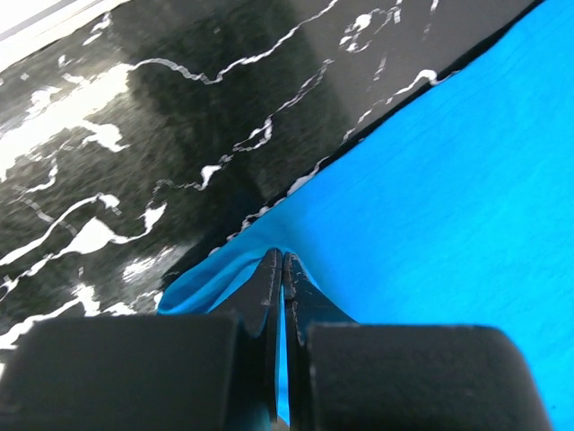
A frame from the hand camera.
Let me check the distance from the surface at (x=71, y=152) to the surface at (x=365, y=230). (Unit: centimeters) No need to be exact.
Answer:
16 centimeters.
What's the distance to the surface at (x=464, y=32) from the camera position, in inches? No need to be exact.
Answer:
7 inches.
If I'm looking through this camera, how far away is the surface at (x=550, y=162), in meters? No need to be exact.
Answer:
0.24 meters.
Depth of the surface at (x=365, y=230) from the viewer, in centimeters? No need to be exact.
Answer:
21 centimeters.
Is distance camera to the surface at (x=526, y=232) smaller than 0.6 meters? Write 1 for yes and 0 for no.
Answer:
1
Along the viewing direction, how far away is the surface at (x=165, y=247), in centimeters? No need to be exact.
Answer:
18 centimeters.
